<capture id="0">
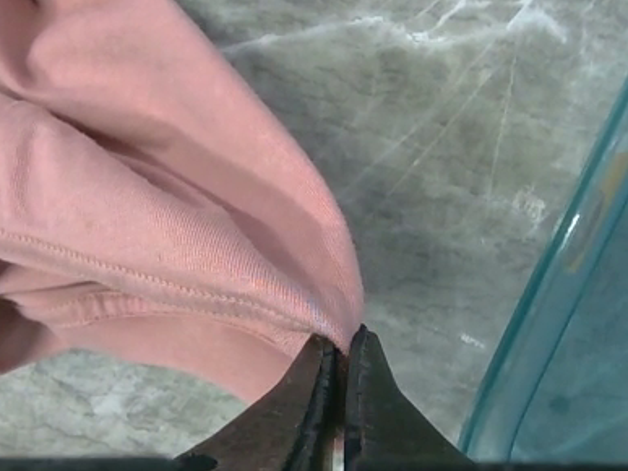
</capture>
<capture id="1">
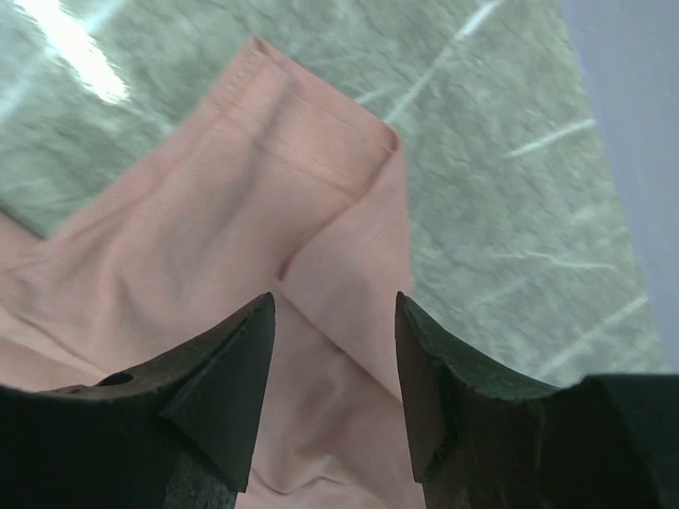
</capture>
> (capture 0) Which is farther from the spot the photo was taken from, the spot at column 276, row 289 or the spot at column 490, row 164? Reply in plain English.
the spot at column 490, row 164
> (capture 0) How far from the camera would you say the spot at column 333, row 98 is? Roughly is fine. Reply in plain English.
25 centimeters from the camera.
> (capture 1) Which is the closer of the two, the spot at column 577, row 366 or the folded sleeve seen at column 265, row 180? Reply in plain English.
The folded sleeve seen at column 265, row 180 is nearer the lens.
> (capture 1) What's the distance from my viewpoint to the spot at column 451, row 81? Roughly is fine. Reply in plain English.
It's about 19 centimeters away.
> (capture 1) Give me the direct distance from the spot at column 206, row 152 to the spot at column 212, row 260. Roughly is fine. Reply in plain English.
It's about 4 centimeters.
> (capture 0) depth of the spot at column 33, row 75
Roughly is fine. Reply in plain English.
Maybe 22 centimeters.
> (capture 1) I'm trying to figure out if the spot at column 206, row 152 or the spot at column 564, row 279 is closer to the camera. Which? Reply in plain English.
The spot at column 206, row 152 is closer.
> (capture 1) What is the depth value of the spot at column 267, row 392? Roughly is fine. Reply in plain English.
I'd estimate 19 centimeters.
